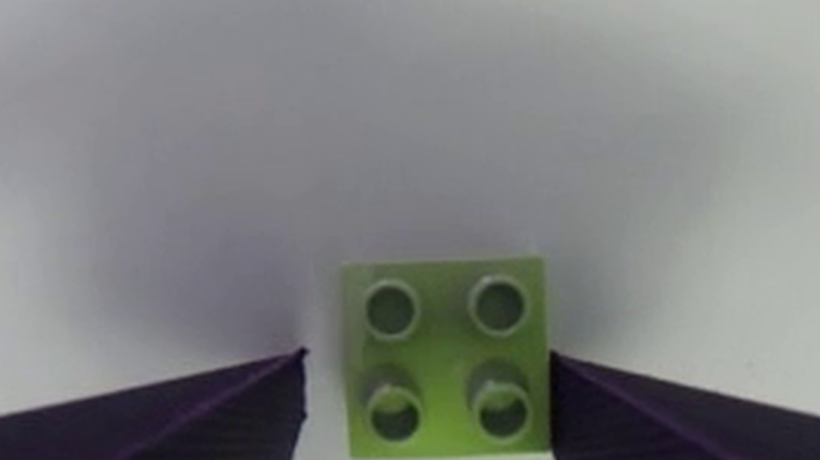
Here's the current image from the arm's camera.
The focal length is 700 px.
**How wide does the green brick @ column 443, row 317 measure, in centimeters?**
3.0 centimeters

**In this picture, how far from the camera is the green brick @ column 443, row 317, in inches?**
4.1 inches

